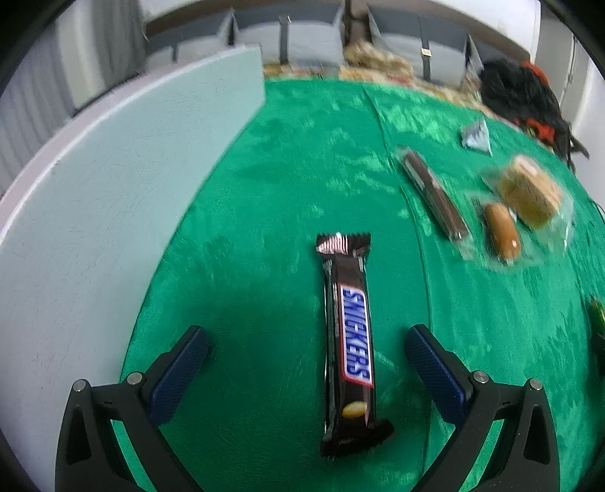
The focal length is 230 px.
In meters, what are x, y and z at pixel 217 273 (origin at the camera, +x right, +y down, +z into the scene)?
(-0.053, 0.008, 0.133)

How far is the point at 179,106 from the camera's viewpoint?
11.9 cm

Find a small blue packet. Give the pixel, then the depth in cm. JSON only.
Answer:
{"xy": [476, 136], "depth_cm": 21.8}

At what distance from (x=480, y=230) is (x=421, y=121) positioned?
21.1cm

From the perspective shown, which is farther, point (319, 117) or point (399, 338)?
point (319, 117)

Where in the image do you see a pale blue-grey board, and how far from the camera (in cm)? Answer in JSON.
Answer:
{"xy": [113, 189], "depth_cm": 8.3}

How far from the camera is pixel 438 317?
11.5 cm

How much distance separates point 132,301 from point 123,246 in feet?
0.11

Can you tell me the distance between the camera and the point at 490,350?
0.10 m

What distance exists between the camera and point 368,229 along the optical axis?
150mm

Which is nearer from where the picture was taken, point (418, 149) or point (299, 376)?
point (299, 376)

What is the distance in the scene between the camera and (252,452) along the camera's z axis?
80 mm

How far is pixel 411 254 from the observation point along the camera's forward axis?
13.9 cm

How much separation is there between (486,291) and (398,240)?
7.4 centimetres

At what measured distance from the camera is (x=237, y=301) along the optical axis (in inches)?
4.88

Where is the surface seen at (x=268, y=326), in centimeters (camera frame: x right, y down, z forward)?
(-1.9, 3.4, 11.6)

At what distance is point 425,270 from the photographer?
0.13m

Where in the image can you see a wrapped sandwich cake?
(529,193)

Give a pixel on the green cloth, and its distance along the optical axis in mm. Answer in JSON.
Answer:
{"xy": [284, 170], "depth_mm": 187}

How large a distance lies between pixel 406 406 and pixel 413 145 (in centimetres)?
24.8

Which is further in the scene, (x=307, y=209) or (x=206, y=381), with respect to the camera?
(x=307, y=209)

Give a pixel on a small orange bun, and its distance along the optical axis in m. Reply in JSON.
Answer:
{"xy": [501, 231], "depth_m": 0.132}
